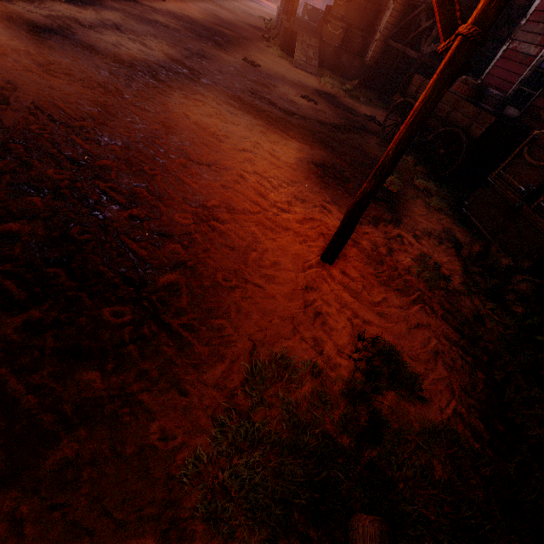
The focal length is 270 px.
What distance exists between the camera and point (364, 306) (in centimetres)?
309

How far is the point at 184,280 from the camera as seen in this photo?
2.57 m

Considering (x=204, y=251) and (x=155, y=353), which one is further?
(x=204, y=251)

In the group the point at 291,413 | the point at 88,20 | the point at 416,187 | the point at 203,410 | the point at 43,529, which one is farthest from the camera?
the point at 88,20

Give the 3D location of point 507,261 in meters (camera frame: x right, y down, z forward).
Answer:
(3.76, -0.17, 4.34)

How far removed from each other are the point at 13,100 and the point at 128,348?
13.4 ft

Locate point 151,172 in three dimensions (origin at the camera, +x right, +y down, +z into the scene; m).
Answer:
(-1.55, -1.29, 3.50)

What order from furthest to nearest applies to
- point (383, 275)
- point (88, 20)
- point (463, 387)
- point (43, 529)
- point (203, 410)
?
point (88, 20), point (383, 275), point (463, 387), point (203, 410), point (43, 529)

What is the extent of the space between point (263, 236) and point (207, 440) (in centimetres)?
222

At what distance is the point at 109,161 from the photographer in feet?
11.1

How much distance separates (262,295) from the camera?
8.93 feet

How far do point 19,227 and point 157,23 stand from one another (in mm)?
10545

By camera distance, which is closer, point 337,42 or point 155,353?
point 155,353

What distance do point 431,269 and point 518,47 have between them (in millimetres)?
8694

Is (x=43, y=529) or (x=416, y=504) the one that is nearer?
(x=43, y=529)

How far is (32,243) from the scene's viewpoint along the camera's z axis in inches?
92.1

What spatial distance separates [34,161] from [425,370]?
15.5 ft

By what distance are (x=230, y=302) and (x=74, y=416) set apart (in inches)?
53.4

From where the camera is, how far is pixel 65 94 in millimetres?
4168

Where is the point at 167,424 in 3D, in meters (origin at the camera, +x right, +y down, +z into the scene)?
(-0.68, 0.99, 1.76)

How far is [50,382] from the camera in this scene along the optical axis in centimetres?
173

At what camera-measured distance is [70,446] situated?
60.8 inches

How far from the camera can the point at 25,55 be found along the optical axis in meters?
4.59
